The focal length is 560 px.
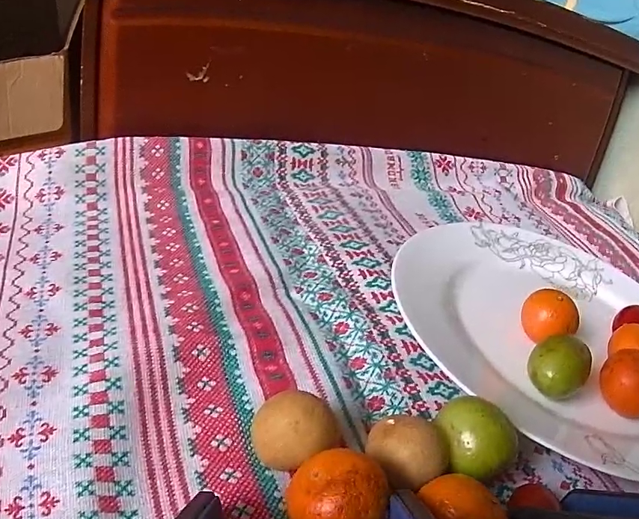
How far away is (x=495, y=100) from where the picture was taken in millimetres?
427

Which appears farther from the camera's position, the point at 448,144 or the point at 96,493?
the point at 448,144

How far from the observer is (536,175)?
1.514 feet

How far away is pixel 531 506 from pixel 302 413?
80 mm

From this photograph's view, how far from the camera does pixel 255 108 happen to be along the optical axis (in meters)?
0.370

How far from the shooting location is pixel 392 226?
13.60 inches

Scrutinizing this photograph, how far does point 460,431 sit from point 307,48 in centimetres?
27.5

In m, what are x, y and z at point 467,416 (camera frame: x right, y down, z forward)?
(0.051, 0.053, 0.181)

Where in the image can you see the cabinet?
(355, 72)

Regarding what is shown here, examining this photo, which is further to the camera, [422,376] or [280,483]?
[422,376]

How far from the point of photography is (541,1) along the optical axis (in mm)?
371

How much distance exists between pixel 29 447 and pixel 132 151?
21.6 cm

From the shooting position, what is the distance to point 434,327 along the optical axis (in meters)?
0.245

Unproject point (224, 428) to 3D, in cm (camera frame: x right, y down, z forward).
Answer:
(-3.4, 6.0, 19.1)

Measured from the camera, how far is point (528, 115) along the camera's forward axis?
0.444 metres

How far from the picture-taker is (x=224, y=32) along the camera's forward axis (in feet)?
1.102

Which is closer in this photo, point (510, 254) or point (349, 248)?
point (349, 248)

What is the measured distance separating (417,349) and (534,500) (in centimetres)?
9.4
